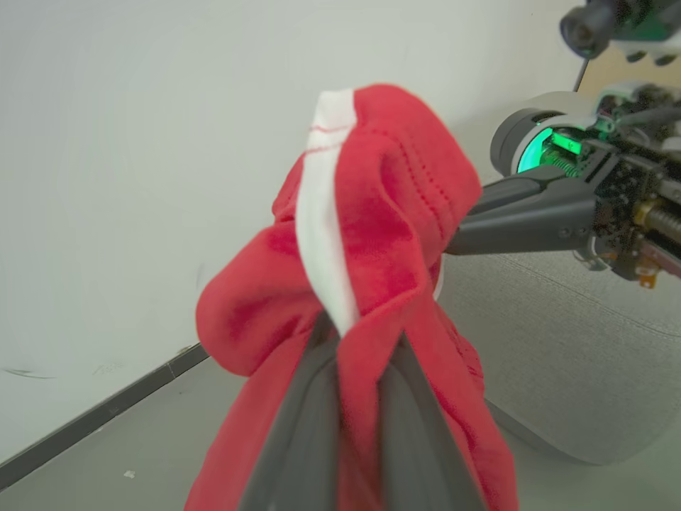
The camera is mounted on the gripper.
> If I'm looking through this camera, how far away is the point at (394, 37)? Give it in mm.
Its depth is about 608 mm.
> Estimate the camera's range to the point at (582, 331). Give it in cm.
Its depth is about 36.1 cm.
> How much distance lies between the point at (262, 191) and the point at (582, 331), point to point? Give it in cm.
Best guess: 48.5 cm.
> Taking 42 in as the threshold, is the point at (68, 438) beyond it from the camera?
No
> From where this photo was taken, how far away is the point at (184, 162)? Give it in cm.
That's 46.6 cm.
